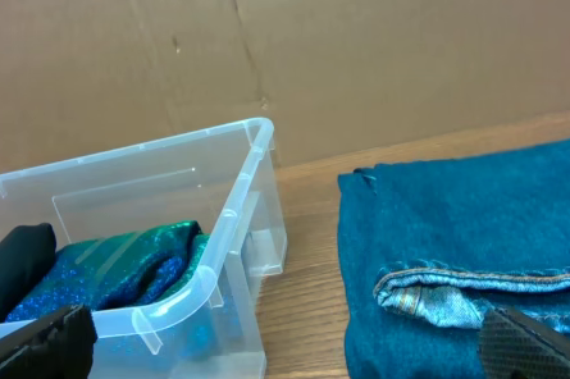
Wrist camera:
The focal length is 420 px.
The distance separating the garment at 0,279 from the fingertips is 38 cm.
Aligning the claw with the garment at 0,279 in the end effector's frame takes 26 cm to the left and 17 cm down.
